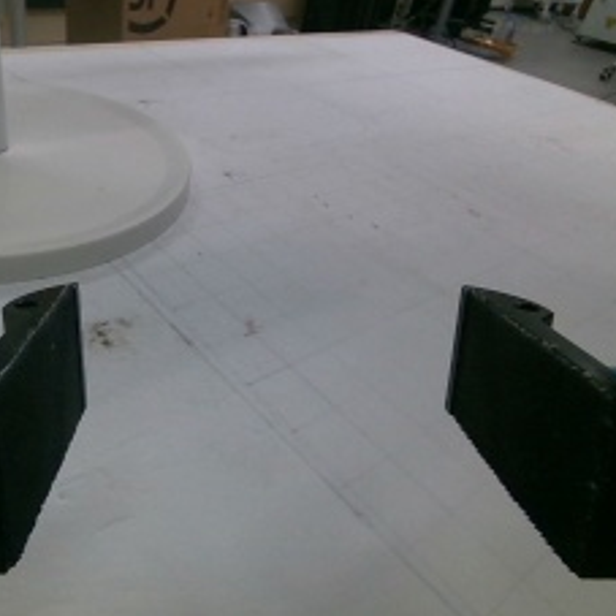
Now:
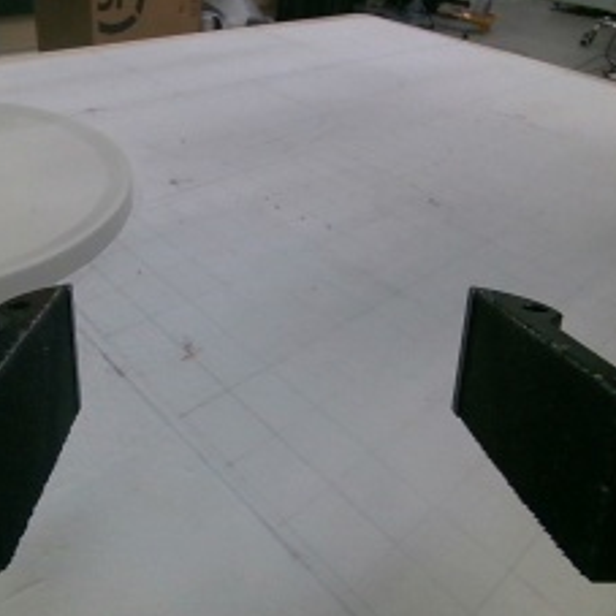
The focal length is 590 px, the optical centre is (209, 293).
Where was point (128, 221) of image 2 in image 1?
[187, 206]
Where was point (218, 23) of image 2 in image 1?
[244, 30]
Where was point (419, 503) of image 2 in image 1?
[469, 479]
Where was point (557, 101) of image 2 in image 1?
[588, 128]
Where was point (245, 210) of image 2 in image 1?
[296, 205]
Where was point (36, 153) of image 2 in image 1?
[99, 136]
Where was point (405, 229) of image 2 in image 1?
[448, 234]
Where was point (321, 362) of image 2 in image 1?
[374, 348]
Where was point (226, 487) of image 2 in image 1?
[292, 450]
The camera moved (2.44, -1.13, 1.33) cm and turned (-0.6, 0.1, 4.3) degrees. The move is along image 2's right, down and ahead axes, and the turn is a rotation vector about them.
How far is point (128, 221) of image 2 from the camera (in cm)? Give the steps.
Match in image 1: (187, 206)
Lens distortion: small
Corrected for the turn = (187, 206) rotated by (0.6, -0.1, -4.3) degrees = (179, 202)
Parallax in x = 179 - 128 = 51 px
Pixels from centre = 179 - 209 = -30 px
Depth = (focal length * move right - pixels from centre * move ahead) / parallax = (590 * 2.44 - (-30) * 1.33) / 51 = (1439.6 - (-39.9)) / 51 = 1479.5 / 51 = 29.0 cm
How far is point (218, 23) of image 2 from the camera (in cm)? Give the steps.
Match in image 1: (244, 30)
Lens distortion: small
Corrected for the turn = (244, 30) rotated by (0.6, -0.1, -4.3) degrees = (223, 21)
Parallax in x = 223 - 218 = 5 px, too small to triangulate
Estimated depth ~ 253.1 cm
